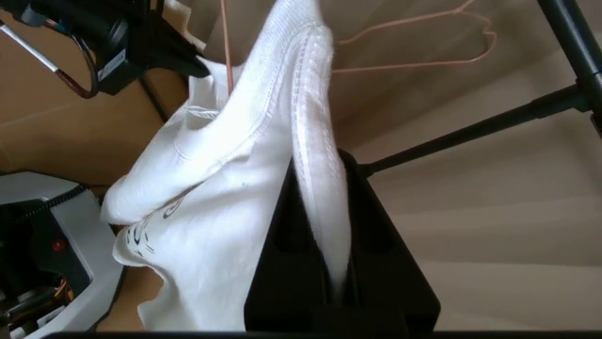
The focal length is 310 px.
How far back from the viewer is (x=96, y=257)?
2.638ft

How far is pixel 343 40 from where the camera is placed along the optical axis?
788 millimetres

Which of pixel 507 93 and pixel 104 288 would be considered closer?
pixel 507 93

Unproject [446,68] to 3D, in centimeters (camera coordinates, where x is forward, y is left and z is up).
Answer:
(62.9, -30.7, 21.3)

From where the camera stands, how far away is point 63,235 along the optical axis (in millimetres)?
775

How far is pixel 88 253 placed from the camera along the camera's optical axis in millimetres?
796

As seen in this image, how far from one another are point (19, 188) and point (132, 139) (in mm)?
414

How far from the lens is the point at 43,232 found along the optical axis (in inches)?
29.95

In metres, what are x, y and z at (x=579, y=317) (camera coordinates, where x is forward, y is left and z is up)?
(0.592, -0.553, -0.290)

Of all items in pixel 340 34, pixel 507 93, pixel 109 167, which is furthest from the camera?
pixel 109 167

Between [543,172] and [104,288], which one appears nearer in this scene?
[543,172]

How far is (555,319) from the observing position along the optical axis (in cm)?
63.0

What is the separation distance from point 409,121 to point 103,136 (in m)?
1.030

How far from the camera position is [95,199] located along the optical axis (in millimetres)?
829

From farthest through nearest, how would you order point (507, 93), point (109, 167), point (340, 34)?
1. point (109, 167)
2. point (340, 34)
3. point (507, 93)

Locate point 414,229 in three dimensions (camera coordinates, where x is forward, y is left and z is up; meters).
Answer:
(0.897, -0.341, -0.174)

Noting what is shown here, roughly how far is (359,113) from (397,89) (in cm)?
15.6

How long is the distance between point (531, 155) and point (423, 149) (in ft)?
0.890

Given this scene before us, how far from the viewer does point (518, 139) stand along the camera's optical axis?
1.936ft

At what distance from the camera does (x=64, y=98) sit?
1047 mm

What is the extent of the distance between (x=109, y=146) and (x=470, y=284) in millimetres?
1231

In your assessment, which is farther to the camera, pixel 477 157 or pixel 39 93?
pixel 39 93

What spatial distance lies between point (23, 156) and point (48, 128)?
11.6cm
